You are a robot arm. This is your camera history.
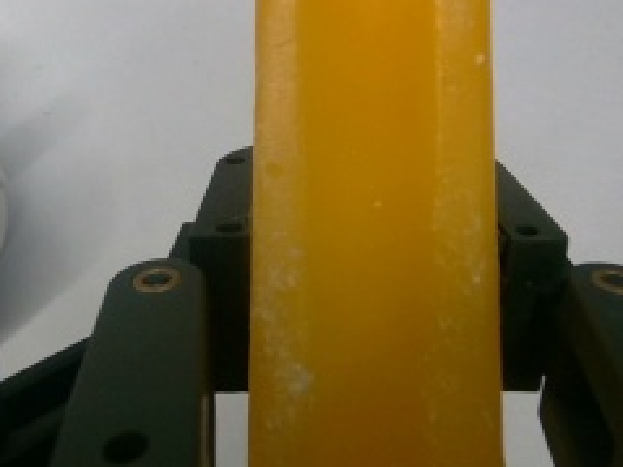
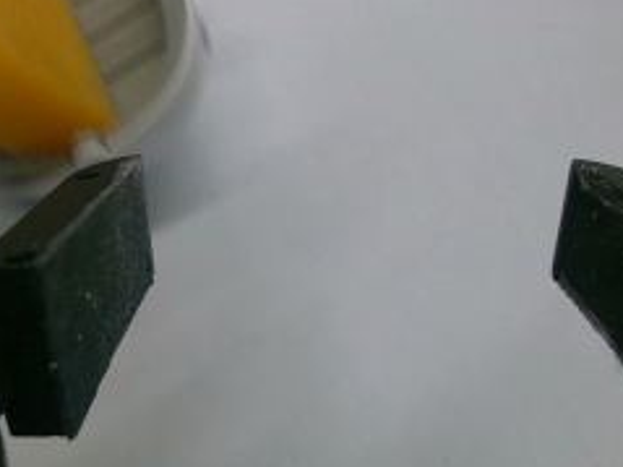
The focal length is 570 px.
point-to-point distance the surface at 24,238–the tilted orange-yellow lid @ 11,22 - 9 centimetres
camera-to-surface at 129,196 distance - 10 centimetres
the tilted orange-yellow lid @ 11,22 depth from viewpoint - 14 centimetres
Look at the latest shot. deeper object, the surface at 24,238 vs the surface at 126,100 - The surface at 126,100
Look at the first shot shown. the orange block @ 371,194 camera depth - 7 centimetres
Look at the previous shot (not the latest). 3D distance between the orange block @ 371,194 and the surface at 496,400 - 3 centimetres
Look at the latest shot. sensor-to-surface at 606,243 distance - 9 centimetres
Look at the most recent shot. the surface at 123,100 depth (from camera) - 18 centimetres
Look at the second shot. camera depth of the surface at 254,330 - 19 centimetres
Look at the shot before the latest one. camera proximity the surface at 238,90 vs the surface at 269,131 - The surface at 269,131
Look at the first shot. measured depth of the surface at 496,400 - 7 centimetres
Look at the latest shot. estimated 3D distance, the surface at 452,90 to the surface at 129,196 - 18 centimetres
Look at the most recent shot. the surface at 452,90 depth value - 25 centimetres
